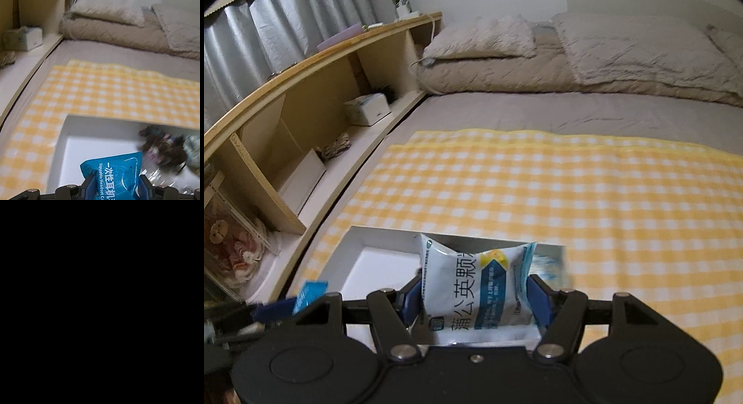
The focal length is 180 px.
depth of the blue headset-cover packet seen at column 115, row 182
Answer: approximately 134 mm
depth of the point at column 79, row 75
Answer: approximately 543 mm
depth of the white box seen at column 70, row 130
Answer: approximately 329 mm
depth of the point at column 64, row 11
Answer: approximately 808 mm
depth of the point at column 193, row 155
Answer: approximately 283 mm
depth of the point at column 182, row 128
Answer: approximately 324 mm
What's the range from the camera to the point at column 67, row 87?
Answer: approximately 479 mm
